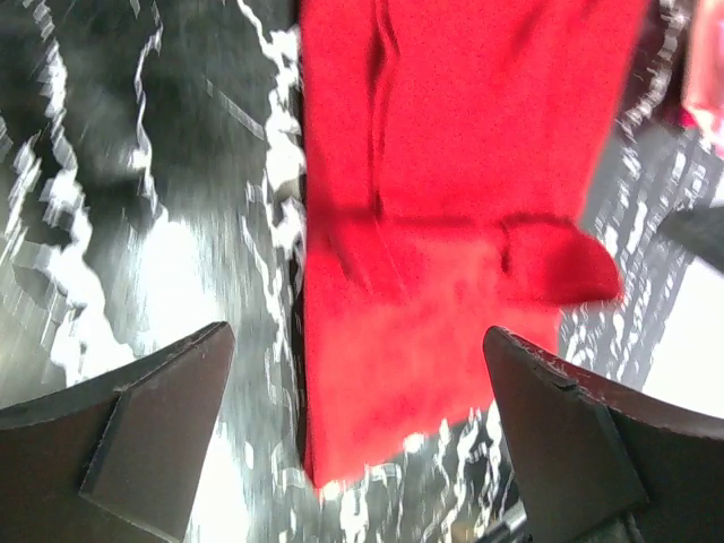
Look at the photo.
- Need depth of the spot at (553, 145) from the camera.
A. 18 cm
B. 29 cm
C. 11 cm
D. 48 cm
- B
- i need the depth for the spot at (250, 36)
A. 18 cm
B. 9 cm
- A
- Work out how far the spot at (516, 93) is from the camera's viewpoint.
A. 26 cm
B. 13 cm
C. 52 cm
- A
- Which one is deeper in the image, the spot at (162, 20) or the spot at (405, 464)?
A. the spot at (405, 464)
B. the spot at (162, 20)
- A
